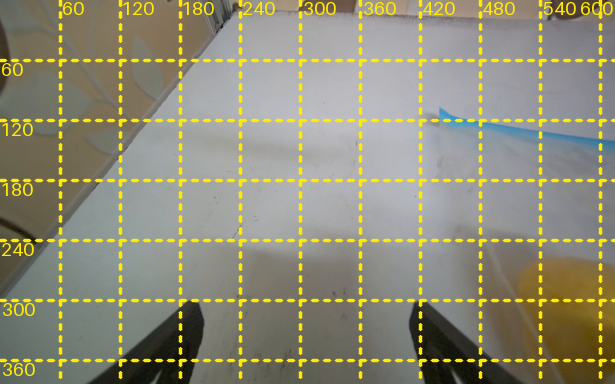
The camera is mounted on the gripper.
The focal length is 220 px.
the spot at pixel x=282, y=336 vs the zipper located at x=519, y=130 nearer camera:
the spot at pixel x=282, y=336
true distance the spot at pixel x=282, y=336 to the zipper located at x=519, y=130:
0.256 metres
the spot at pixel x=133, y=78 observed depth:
0.285 metres
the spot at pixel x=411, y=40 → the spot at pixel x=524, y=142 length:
0.181 metres
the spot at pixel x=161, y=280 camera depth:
0.151 metres
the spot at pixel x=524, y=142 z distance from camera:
0.187 metres
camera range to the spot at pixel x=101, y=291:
0.150 metres
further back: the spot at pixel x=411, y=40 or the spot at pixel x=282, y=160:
the spot at pixel x=411, y=40
